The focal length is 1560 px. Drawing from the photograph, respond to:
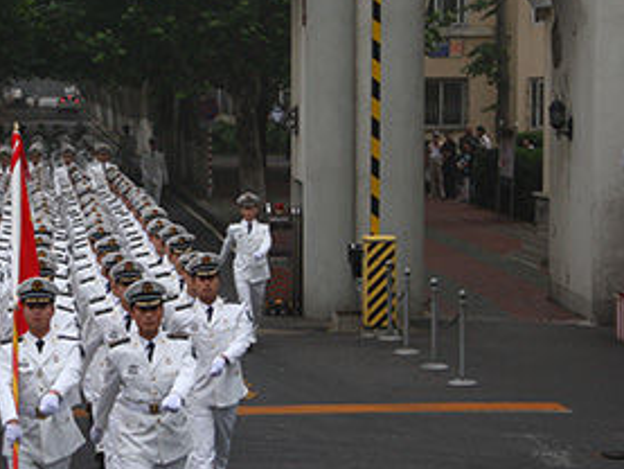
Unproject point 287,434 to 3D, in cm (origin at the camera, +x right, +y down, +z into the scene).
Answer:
(-22, 173, 1374)

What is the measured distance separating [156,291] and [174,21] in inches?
890

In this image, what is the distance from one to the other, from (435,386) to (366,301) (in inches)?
130

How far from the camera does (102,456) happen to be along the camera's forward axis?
39.5 ft

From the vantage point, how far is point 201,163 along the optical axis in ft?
143

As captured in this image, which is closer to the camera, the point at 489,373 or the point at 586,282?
the point at 489,373

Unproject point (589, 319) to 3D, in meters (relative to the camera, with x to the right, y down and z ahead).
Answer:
(3.53, 1.08, 20.86)

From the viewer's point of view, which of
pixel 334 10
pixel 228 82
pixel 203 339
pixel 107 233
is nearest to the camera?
pixel 203 339

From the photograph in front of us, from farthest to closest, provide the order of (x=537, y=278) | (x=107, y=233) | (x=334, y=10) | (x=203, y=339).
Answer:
1. (x=537, y=278)
2. (x=334, y=10)
3. (x=107, y=233)
4. (x=203, y=339)

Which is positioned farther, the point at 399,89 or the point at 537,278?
the point at 537,278

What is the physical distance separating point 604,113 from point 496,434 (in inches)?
292

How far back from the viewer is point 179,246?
1347 centimetres

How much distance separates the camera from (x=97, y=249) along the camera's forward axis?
45.7 feet

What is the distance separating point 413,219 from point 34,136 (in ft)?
104

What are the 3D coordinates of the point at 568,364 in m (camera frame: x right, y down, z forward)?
(2.77, 1.41, 17.62)

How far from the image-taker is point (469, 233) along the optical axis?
32.8 meters

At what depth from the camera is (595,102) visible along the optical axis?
20.3m

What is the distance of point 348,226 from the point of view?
20.5 meters

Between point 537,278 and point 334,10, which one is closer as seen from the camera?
point 334,10

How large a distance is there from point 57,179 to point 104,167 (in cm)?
91

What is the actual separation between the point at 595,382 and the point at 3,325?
284 inches

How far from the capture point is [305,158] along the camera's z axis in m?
20.4

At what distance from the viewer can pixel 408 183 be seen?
2034 centimetres
